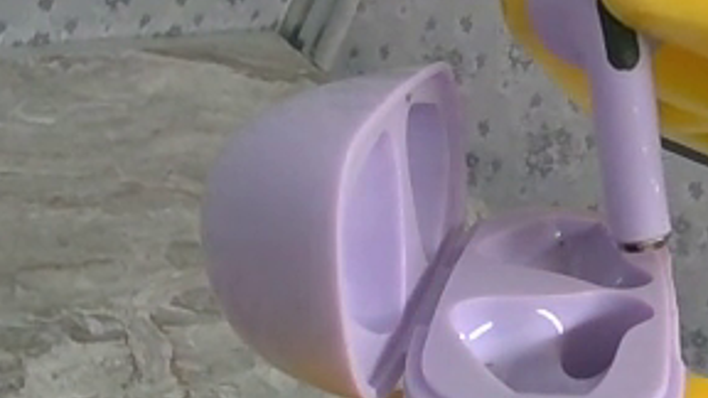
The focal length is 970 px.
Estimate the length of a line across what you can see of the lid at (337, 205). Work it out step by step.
Real size ≈ 2.3 cm
Opposite edges: (267, 359), (396, 77)
Size in pixels = √((396 − 267)² + (359 − 77)²) = 310 px
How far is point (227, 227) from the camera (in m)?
0.067
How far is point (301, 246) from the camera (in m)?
0.064
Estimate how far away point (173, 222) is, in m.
0.517
